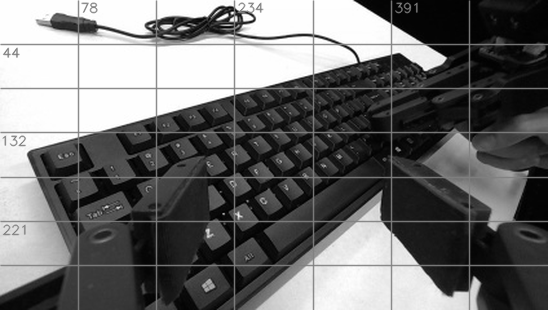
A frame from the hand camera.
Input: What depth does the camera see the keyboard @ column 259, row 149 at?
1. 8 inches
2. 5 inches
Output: 1. 8 inches
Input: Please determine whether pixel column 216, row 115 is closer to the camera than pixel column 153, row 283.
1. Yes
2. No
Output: 2. No
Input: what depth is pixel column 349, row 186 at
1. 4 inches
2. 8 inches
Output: 2. 8 inches
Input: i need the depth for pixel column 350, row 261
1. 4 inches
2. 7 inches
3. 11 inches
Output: 2. 7 inches
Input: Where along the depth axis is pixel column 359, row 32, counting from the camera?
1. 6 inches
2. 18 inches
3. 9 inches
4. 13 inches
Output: 2. 18 inches
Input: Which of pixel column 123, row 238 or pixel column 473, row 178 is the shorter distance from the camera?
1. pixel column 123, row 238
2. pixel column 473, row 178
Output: 1. pixel column 123, row 238
